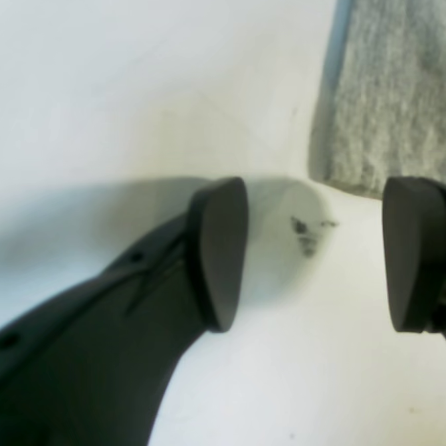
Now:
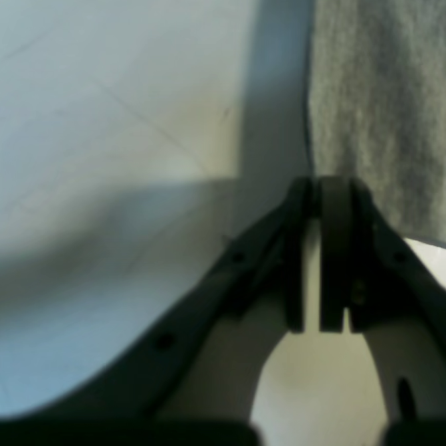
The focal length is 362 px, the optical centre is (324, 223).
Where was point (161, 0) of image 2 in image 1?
[243, 16]
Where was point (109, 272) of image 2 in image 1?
hidden
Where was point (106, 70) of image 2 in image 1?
[199, 77]
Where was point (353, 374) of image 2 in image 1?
[399, 342]
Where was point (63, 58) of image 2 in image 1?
[166, 67]
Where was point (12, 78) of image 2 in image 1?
[128, 84]
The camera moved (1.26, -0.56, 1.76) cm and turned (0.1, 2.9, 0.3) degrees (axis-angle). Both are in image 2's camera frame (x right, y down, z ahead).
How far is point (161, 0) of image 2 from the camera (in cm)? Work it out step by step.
Match in image 1: (243, 16)
Lens distortion: small
With the camera's turn undone = (243, 16) rotated by (-0.1, -2.9, -0.3) degrees = (223, 15)
Shift in x = 223 - 161 = 62 px
Pixels from centre = 223 - 324 = -101 px
Depth = (focal length * move right - pixels from centre * move ahead) / shift = (362 * 1.26 - (-101) * 1.76) / 62 = (456.12 - (-177.76)) / 62 = 633.88 / 62 = 10.2 cm
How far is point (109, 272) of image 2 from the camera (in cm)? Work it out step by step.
Match in image 1: hidden, so can't triangulate
Depth by eye: about 9.8 cm
